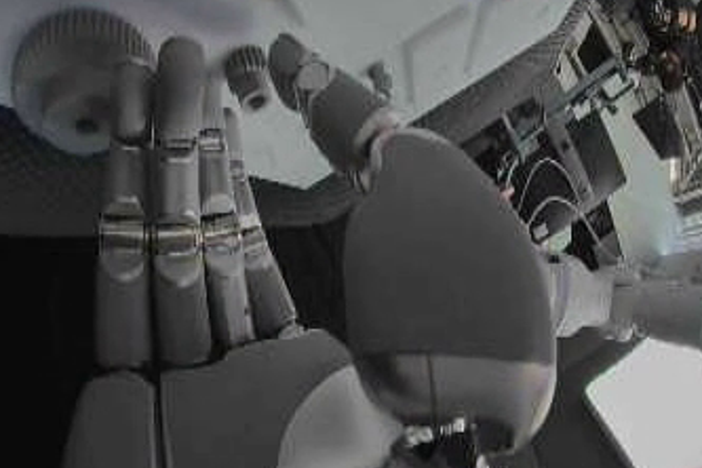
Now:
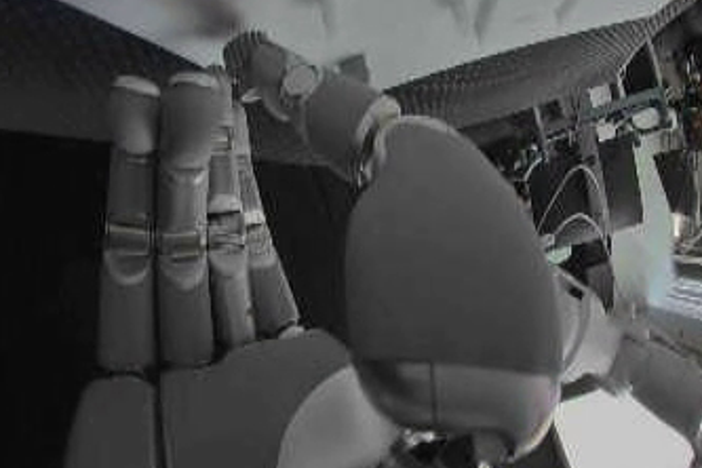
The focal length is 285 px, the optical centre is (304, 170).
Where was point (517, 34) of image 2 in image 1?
[444, 92]
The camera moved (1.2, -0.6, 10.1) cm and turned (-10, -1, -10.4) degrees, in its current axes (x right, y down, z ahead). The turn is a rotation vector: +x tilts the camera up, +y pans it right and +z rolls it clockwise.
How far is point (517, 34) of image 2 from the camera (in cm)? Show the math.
Match in image 1: (444, 92)
Lens distortion: too large to triangulate
Estimated depth ≈ 17.3 cm
